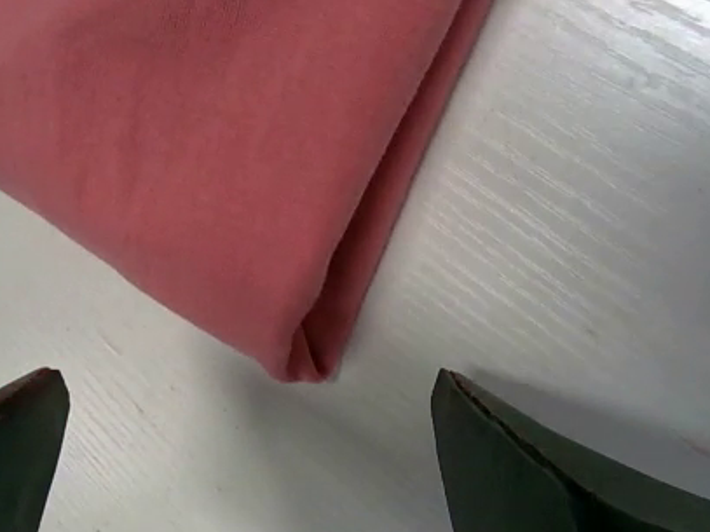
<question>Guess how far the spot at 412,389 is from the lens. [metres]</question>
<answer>0.167</answer>
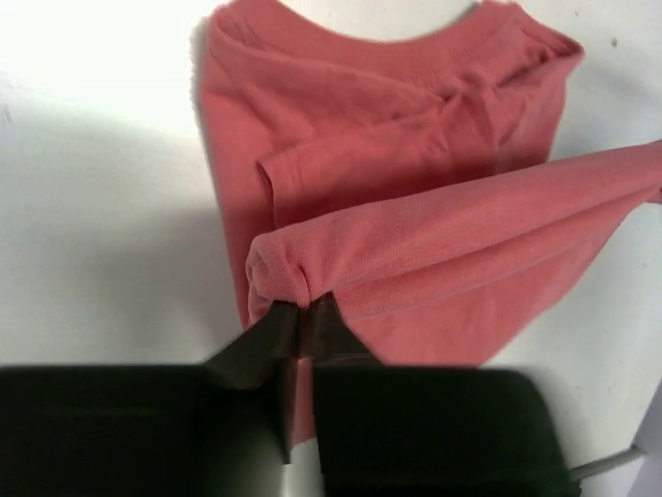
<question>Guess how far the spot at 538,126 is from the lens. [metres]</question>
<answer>0.294</answer>
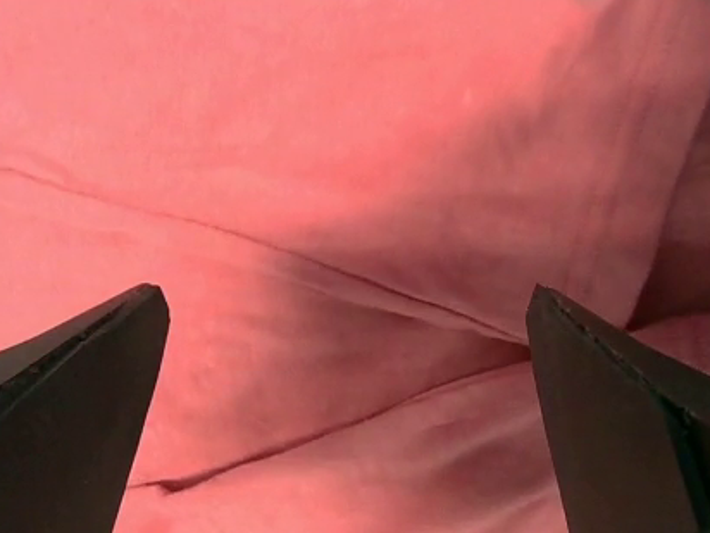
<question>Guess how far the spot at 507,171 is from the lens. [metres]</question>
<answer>0.197</answer>
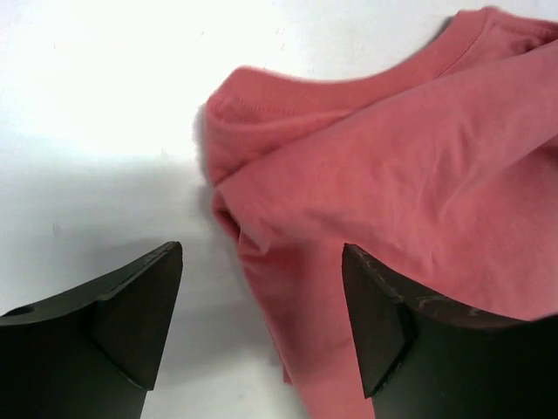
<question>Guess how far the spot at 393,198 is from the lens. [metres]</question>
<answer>0.186</answer>
